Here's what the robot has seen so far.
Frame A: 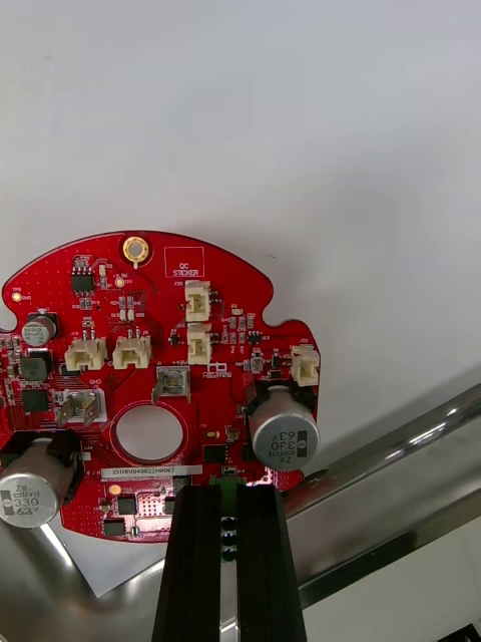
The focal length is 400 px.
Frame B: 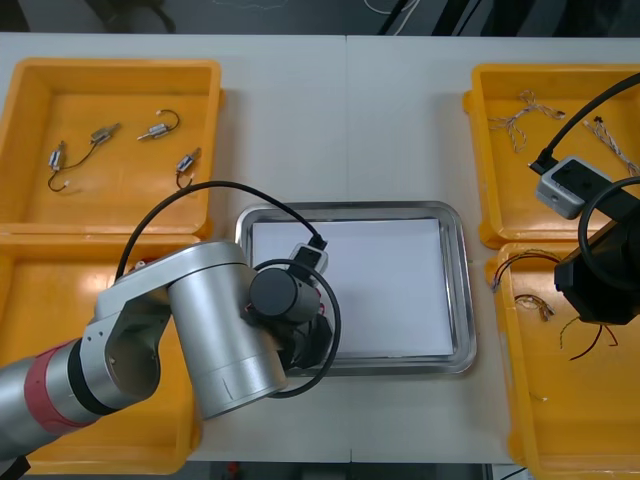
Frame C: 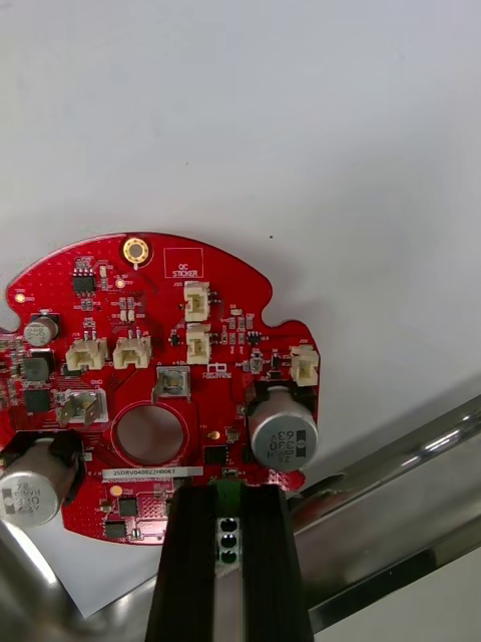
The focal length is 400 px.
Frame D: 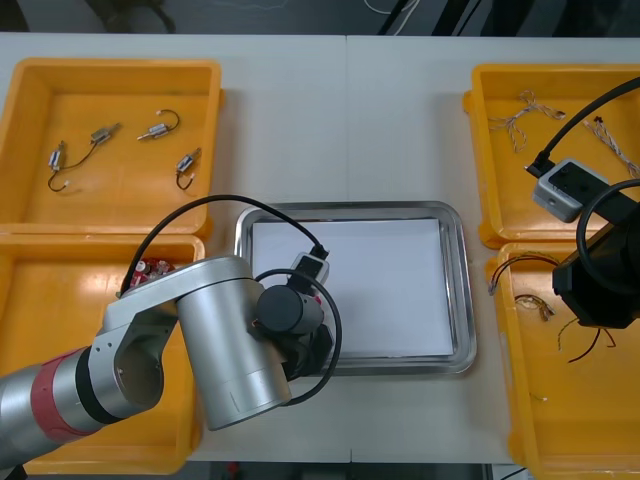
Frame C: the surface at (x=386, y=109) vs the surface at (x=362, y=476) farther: the surface at (x=362, y=476)
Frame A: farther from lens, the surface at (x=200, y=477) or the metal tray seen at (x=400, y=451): the metal tray seen at (x=400, y=451)
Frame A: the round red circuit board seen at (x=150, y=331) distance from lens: 10.8 centimetres
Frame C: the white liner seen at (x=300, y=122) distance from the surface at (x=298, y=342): 6.1 centimetres
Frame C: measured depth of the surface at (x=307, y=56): 10.5 centimetres
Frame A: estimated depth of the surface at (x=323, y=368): 14.3 centimetres
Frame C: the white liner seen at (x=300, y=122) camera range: 10.9 centimetres
